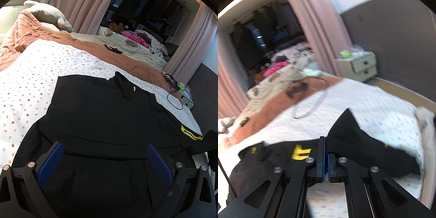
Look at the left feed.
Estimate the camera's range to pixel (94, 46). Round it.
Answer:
52 centimeters.
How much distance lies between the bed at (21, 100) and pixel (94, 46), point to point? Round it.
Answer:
49 centimeters.
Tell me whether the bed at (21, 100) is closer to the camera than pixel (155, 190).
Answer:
No.
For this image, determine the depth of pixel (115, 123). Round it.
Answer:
25 centimeters.
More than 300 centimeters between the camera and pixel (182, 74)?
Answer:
No.
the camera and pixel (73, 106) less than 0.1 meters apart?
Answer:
No.
